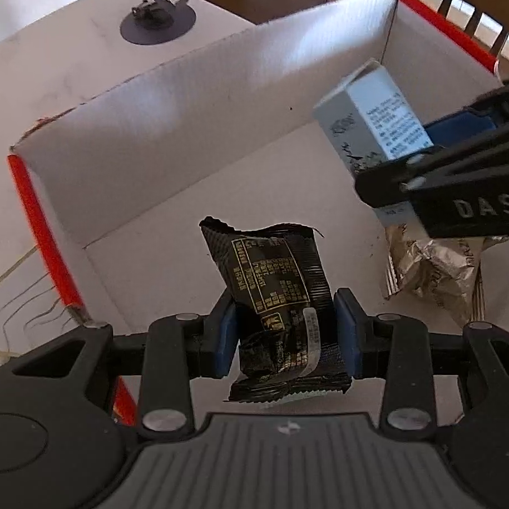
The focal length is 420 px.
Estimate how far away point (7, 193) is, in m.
0.286
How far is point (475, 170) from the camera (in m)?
0.110
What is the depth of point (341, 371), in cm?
13.1
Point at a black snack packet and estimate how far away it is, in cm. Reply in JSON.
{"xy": [271, 270], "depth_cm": 13.7}
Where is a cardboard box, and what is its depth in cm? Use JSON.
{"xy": [215, 132], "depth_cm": 27.4}
